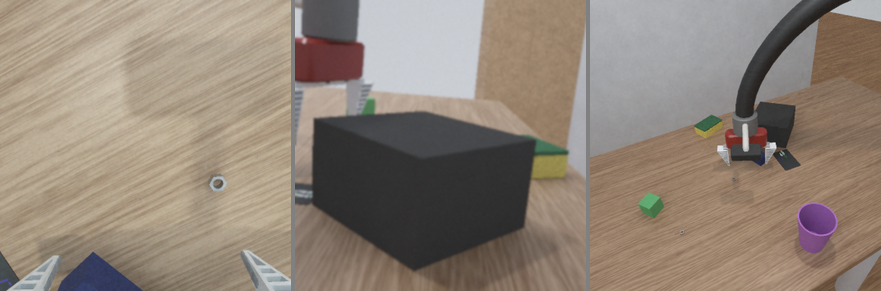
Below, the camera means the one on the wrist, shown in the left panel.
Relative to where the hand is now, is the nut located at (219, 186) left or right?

right

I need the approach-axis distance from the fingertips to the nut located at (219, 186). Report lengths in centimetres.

2.5 centimetres

